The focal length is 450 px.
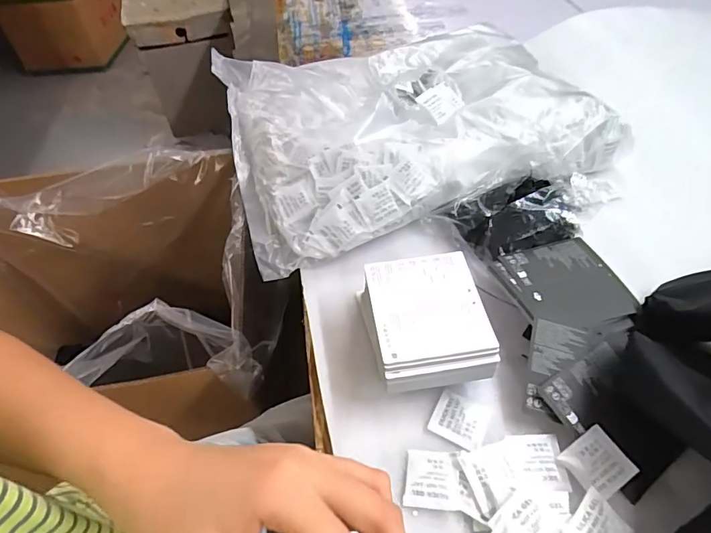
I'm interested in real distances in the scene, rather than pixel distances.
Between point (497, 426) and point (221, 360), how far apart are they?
0.373m

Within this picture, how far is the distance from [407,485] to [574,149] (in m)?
0.432

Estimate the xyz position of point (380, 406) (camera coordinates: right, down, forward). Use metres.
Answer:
(0.022, 0.119, 0.387)

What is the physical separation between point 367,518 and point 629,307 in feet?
1.069

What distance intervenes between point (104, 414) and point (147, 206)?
78.0 cm

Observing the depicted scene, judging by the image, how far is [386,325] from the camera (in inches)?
14.52

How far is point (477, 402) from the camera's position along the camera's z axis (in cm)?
38.5

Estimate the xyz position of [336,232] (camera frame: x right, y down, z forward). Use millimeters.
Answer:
(-21, -37, 481)

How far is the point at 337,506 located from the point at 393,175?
0.361 m

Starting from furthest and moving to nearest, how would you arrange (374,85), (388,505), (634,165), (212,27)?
(212,27) → (634,165) → (374,85) → (388,505)

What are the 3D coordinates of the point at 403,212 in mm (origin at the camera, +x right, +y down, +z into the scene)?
(52, -59, 493)

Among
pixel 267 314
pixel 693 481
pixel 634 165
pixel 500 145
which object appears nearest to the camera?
pixel 693 481

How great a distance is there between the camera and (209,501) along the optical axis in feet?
0.630

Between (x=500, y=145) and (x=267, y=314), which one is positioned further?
(x=267, y=314)

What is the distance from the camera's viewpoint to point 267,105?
58.5 cm

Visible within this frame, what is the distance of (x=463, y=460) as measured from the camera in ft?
1.129

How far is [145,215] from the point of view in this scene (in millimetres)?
956

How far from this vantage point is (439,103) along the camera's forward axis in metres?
0.570

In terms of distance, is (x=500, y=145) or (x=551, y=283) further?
(x=500, y=145)

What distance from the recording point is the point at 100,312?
3.782 ft

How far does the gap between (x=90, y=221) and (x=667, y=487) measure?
101.8 centimetres

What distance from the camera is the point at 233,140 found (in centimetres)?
57.3

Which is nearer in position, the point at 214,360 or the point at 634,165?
the point at 214,360
